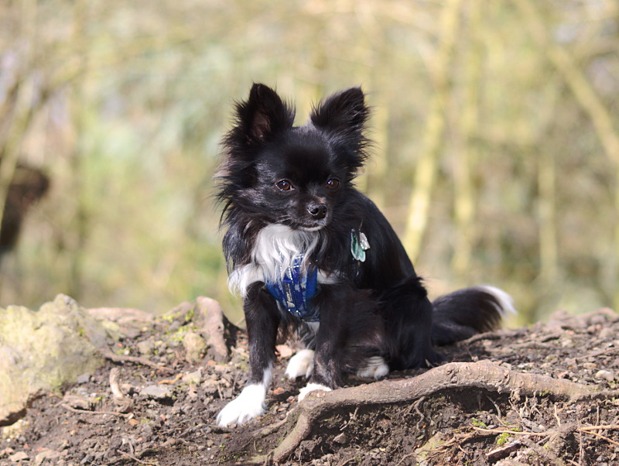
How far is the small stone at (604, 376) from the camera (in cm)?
316.4
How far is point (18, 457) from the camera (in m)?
3.066
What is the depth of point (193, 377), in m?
3.605
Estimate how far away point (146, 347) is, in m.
3.982
